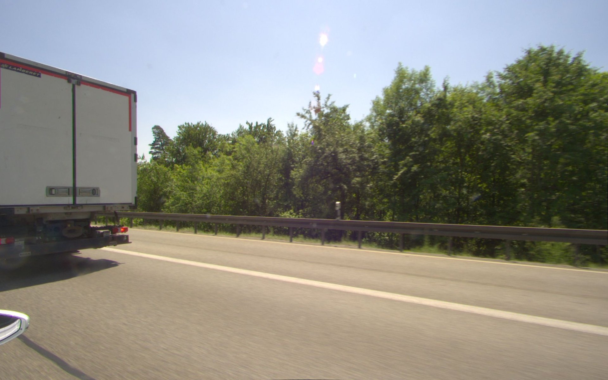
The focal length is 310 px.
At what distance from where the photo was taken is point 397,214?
14.7 meters

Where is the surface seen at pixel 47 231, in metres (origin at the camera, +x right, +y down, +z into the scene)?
(-4.87, 0.64, 5.89)

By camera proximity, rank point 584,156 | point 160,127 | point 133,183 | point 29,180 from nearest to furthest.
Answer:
point 29,180 → point 133,183 → point 584,156 → point 160,127

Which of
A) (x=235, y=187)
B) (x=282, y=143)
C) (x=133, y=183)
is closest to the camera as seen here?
(x=133, y=183)

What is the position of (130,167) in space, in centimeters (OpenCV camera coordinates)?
(-392, -63, 704)

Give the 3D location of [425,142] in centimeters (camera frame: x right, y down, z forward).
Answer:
(596, -252, 1532)

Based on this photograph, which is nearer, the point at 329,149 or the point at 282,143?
the point at 329,149

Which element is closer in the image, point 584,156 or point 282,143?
point 584,156

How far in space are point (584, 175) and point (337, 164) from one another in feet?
32.0

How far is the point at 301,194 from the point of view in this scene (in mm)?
21643

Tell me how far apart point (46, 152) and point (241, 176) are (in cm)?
1822

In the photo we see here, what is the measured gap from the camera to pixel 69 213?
6289 mm

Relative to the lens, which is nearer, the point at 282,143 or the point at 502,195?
the point at 502,195

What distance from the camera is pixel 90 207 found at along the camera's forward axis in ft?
20.8

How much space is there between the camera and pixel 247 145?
25.4m

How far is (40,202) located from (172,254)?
322cm

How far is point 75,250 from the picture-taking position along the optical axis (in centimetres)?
610

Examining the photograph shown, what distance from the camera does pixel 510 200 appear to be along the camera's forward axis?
15743 mm

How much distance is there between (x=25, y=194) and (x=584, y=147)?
17.1 m

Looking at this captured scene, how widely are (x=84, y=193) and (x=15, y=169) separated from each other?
1.11 meters

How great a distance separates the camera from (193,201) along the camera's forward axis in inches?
1015

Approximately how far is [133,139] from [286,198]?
1534 centimetres

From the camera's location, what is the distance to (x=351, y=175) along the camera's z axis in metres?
16.8
